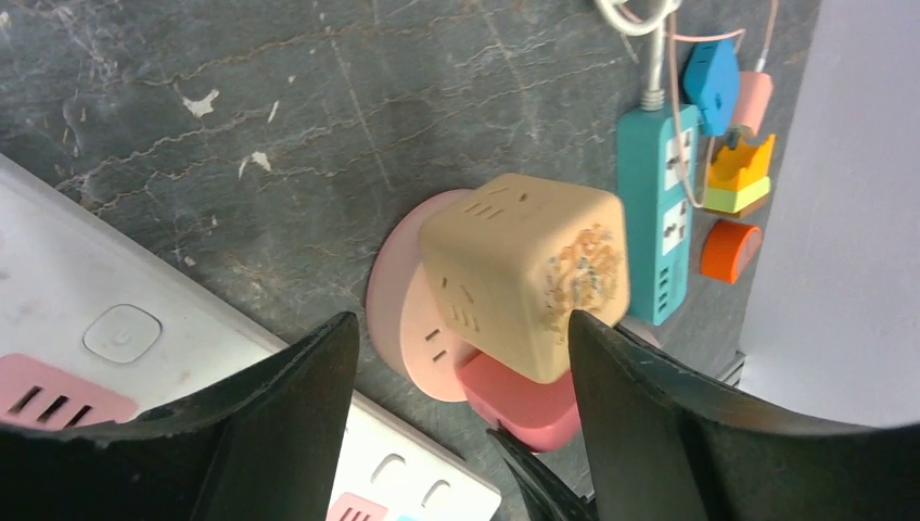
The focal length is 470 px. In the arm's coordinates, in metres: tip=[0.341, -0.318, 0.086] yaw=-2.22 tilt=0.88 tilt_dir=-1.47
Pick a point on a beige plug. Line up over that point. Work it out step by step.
Beige plug: pixel (522, 244)
Spot straight below the gripper: (351, 265)
Error right in the image ≈ 0.015 m
Error up in the image ≈ 0.024 m
Image right, in the arm's axes = (cos(yaw), sin(yaw)) = (cos(-2.22), sin(-2.22)) = (-0.605, -0.797)
Image up, in the arm's axes = (-sin(yaw), cos(yaw)) = (0.797, -0.605)
Move = error right × image right + error up × image up = 0.015 × (-0.605, -0.797) + 0.024 × (0.797, -0.605) = (0.010, -0.026) m
New position = tip + move = (0.341, -0.318) + (0.010, -0.026) = (0.351, -0.344) m
Distance to move = √(0.010² + (-0.026)²) = 0.028 m
Already lined up (within 0.02 m)? 0.028 ≥ 0.02, so no
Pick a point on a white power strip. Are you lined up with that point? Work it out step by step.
White power strip: pixel (123, 339)
Spot straight below the gripper: (351, 265)
Error right in the image ≈ -0.083 m
Error up in the image ≈ 0.006 m (measured parallel to the ground, though from here the point appears below the landing spot)
Image right, in the arm's axes = (cos(yaw), sin(yaw)) = (cos(-2.22), sin(-2.22)) = (-0.605, -0.797)
Image up, in the arm's axes = (-sin(yaw), cos(yaw)) = (0.797, -0.605)
Move = error right × image right + error up × image up = -0.083 × (-0.605, -0.797) + 0.006 × (0.797, -0.605) = (0.055, 0.063) m
New position = tip + move = (0.341, -0.318) + (0.055, 0.063) = (0.396, -0.255) m
Distance to move = √(0.055² + 0.063²) = 0.084 m
Lined up (within 0.02 m)? 0.084 ≥ 0.02, so no
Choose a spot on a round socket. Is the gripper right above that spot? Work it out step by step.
Round socket: pixel (420, 347)
Spot straight below the gripper: (351, 265)
Error right in the image ≈ 0.014 m
Error up in the image ≈ -0.033 m
Image right, in the arm's axes = (cos(yaw), sin(yaw)) = (cos(-2.22), sin(-2.22)) = (-0.605, -0.797)
Image up, in the arm's axes = (-sin(yaw), cos(yaw)) = (0.797, -0.605)
Move = error right × image right + error up × image up = 0.014 × (-0.605, -0.797) + (-0.033) × (0.797, -0.605) = (-0.035, 0.009) m
New position = tip + move = (0.341, -0.318) + (-0.035, 0.009) = (0.306, -0.309) m
Distance to move = √((-0.035)² + 0.009²) = 0.036 m
Lined up (within 0.02 m)? 0.036 ≥ 0.02, so no
